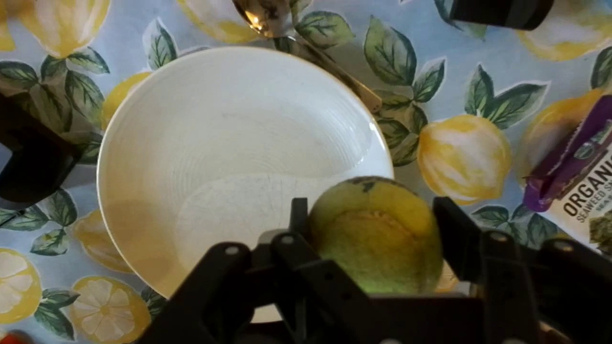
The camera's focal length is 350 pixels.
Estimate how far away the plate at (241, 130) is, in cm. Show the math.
Actual span ≈ 19.4 cm
Edge pixels: (103, 215), (345, 86)
Apparent span = √((345 − 103)² + (215 − 86)²) = 274 px
Depth = focal length × actual span / apparent span = 350 × 19.4 / 274 = 24.8 cm
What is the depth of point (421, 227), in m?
0.141
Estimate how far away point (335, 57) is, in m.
0.253
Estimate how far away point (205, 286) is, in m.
0.098
